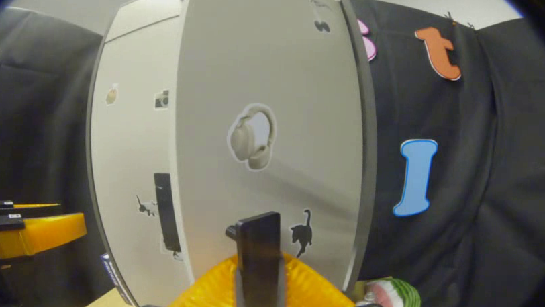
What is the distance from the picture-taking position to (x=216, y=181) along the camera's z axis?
0.132 meters

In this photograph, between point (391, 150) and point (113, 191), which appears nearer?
point (113, 191)

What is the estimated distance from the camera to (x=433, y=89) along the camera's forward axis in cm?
57.5

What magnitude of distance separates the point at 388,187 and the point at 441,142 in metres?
0.279

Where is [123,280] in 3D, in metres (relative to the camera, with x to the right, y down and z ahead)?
(-0.353, 0.336, 0.330)

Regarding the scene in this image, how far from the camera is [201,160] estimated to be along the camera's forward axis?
0.416 ft

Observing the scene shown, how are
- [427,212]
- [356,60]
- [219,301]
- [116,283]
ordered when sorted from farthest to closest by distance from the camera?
[427,212] > [116,283] > [356,60] > [219,301]

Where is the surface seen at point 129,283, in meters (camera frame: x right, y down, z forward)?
(-0.339, 0.345, 0.335)

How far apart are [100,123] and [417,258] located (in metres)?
1.182

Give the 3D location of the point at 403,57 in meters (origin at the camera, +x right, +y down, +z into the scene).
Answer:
(0.473, -0.398, 0.595)

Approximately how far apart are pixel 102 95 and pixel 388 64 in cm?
83.0

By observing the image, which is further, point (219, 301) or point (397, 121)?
point (397, 121)

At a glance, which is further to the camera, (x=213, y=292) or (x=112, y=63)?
(x=112, y=63)

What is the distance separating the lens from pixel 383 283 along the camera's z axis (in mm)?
582

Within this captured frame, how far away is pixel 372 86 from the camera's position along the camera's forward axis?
0.929 ft

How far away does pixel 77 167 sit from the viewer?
0.634 m

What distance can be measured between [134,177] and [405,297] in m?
0.843

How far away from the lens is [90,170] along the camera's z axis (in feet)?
1.056

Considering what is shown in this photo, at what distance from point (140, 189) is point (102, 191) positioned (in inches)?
4.54

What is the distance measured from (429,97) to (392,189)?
40.3 centimetres

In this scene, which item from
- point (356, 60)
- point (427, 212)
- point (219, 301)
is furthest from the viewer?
point (427, 212)

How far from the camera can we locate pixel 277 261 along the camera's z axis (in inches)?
4.74

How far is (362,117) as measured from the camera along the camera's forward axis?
0.278 meters
